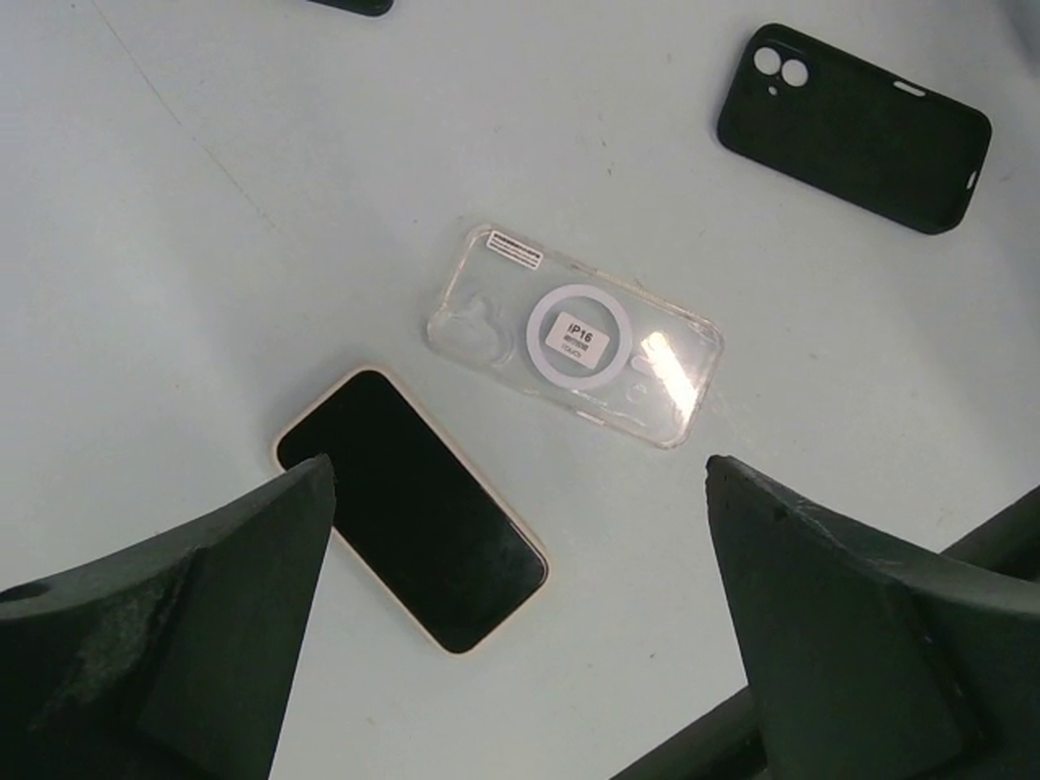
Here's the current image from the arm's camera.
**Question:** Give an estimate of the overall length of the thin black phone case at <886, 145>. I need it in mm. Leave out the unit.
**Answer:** 153

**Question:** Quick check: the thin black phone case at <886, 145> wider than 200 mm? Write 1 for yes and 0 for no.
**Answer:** 0

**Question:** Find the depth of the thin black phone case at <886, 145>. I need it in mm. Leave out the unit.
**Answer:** 361

